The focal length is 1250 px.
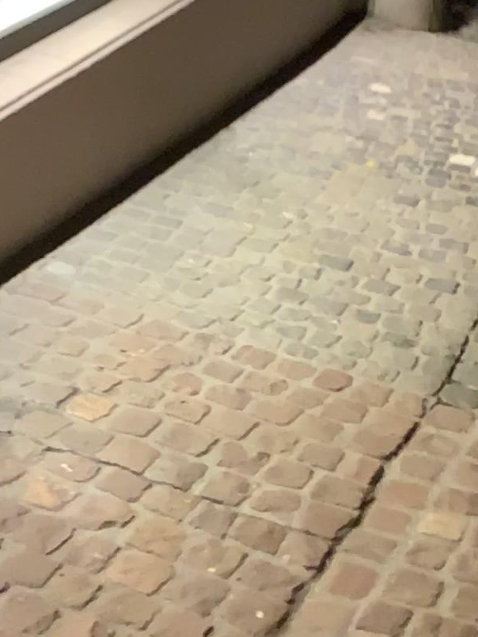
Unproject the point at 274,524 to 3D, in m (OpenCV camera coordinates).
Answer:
(0.07, 0.38, 2.28)

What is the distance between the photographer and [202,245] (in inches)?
137

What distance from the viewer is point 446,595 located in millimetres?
2120

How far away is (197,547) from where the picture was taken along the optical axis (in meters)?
2.19

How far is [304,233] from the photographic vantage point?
142 inches

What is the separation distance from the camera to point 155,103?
13.4ft

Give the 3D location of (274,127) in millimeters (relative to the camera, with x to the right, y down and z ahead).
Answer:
(129, -691, 4536)

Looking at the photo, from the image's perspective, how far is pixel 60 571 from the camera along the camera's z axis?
6.84 ft

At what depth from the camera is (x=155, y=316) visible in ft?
9.91

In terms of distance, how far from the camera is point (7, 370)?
106 inches

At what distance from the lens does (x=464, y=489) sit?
8.00ft

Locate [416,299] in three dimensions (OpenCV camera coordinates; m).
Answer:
(0.46, -0.05, 3.26)
